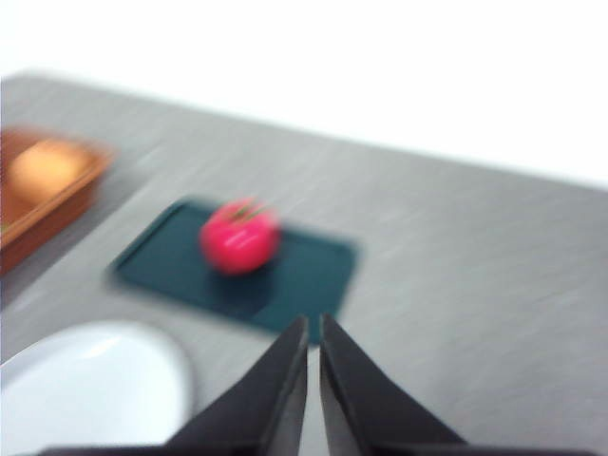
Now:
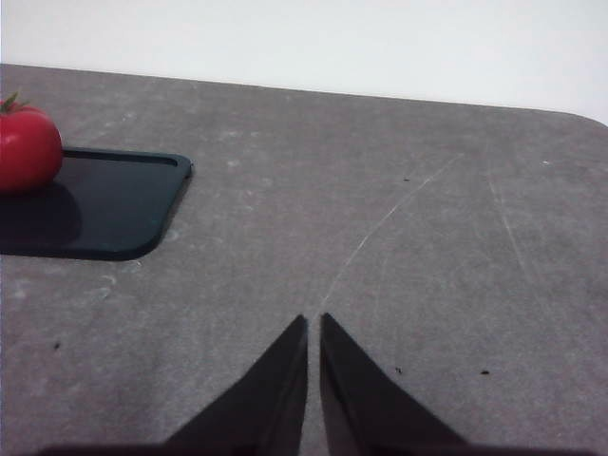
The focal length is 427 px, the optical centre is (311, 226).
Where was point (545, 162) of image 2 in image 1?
out of view
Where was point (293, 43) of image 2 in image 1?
[463, 120]
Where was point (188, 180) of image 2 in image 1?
[358, 270]
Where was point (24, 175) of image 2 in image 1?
[252, 268]
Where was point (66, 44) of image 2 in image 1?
[270, 103]
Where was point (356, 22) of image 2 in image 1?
[532, 109]
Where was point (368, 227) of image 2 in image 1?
[505, 353]
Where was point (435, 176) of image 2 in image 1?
[582, 298]
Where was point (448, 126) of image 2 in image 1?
out of view
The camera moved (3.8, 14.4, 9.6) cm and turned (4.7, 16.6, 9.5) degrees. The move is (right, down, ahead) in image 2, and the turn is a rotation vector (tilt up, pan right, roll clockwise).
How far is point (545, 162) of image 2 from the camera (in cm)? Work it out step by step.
Same point in image 1: out of view, so can't triangulate
Depth by eye ≈ 53.6 cm
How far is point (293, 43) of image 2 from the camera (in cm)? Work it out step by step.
Same point in image 1: (463, 120)
Lens distortion: small
Without the rotation = (463, 120) rotated by (-4.7, -16.6, -9.5) degrees = (317, 149)
Shift in y = 149 - 43 = 106 px
Pixels from centre = 149 - 226 = -77 px
Depth = (focal length * move down - pixels from centre * move ahead) / shift = (427 * 14.4 - (-77) * 9.6) / 106 = (6148.8 - (-739.2)) / 106 = 6888 / 106 = 65.0 cm
